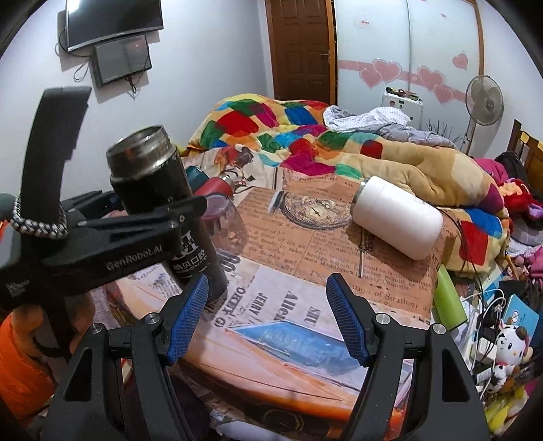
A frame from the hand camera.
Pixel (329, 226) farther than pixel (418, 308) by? ~12.2 cm.
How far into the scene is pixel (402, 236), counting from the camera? ~24.3 cm.
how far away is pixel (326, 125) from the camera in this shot ~88.1 cm.
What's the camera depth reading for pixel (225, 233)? ~29.2 cm.
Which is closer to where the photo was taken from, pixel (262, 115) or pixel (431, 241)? Pixel (431, 241).
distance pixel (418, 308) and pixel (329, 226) ~19.4 cm.
